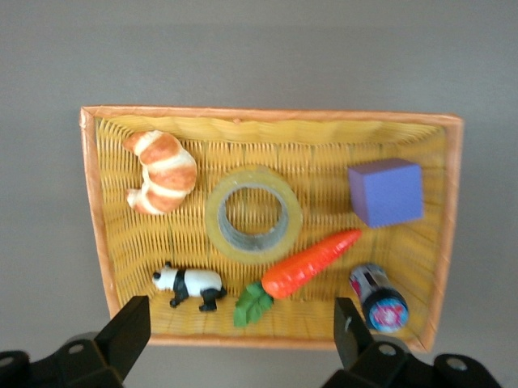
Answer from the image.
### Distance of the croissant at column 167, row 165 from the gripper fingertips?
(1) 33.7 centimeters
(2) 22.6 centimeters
(2) 22.6 centimeters

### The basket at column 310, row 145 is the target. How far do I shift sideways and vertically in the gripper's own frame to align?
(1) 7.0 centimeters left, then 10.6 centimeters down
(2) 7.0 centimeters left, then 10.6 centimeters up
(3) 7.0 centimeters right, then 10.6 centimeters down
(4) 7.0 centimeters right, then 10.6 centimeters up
(4) 7.0 centimeters right, then 10.6 centimeters up

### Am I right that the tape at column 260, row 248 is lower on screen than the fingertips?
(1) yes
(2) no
(2) no

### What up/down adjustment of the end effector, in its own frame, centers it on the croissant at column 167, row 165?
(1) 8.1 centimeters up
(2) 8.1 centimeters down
(1) 8.1 centimeters up

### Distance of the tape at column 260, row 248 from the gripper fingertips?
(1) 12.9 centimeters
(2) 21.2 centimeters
(2) 21.2 centimeters

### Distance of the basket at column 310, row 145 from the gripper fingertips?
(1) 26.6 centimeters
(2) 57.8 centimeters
(1) 26.6 centimeters

